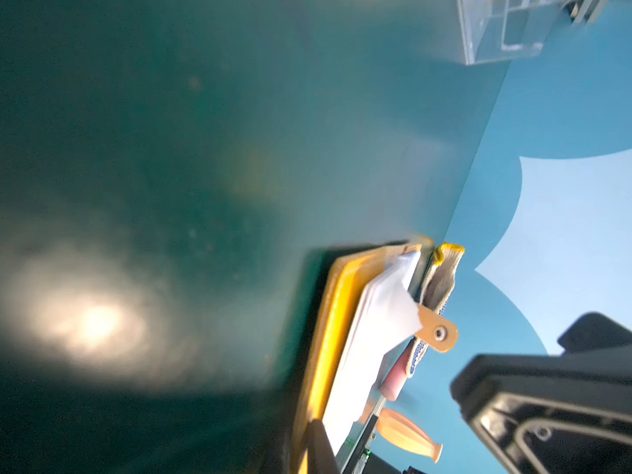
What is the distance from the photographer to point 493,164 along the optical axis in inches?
24.86

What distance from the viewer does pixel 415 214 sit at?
0.632 feet

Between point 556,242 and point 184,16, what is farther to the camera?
point 556,242

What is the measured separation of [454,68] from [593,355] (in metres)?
0.128

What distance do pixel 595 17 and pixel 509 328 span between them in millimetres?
515

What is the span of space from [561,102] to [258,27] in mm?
733

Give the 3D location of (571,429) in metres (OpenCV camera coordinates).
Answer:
(0.066, 0.047, 0.077)

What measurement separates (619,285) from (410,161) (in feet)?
2.128

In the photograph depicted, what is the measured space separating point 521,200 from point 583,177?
91 millimetres

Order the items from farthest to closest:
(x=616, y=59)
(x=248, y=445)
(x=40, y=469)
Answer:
(x=616, y=59), (x=248, y=445), (x=40, y=469)

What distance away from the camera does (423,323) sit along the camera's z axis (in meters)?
0.207

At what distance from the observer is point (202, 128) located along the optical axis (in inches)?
1.36

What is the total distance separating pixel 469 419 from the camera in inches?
3.03

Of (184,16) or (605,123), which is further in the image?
(605,123)

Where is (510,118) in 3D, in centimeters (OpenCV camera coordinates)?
(36.7, -20.5, 62.1)

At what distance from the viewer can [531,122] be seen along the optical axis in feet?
1.996

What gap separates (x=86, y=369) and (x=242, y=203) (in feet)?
0.089

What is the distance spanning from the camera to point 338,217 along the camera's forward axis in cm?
7.9

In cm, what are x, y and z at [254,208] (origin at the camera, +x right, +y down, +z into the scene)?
(-1.0, -0.4, 4.7)

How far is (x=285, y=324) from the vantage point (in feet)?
0.224

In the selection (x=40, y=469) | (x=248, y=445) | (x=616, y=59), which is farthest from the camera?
(x=616, y=59)

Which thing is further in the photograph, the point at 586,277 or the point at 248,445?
the point at 586,277

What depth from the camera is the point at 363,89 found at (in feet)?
0.231
